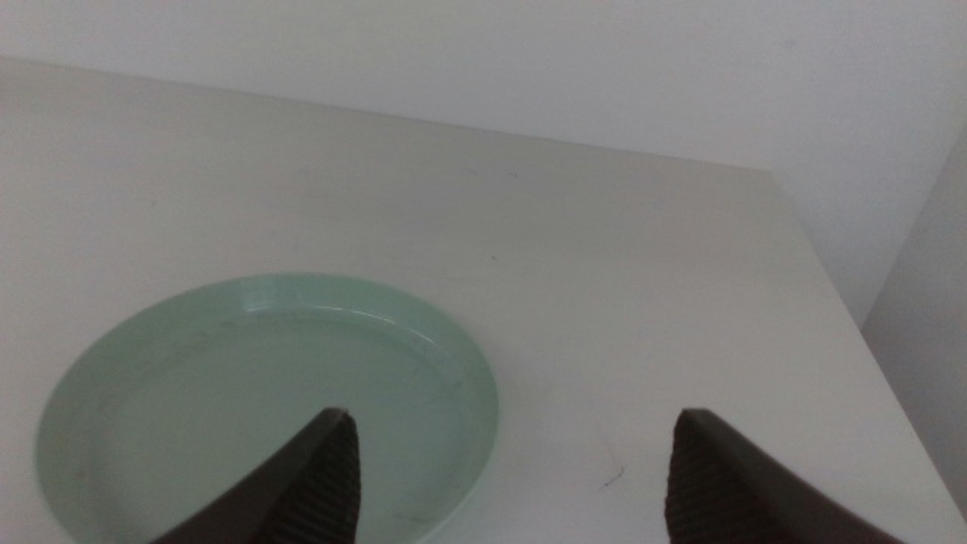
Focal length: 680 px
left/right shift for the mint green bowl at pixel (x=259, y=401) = 11.2 cm to the left.
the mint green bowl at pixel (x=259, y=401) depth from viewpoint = 31.8 cm.
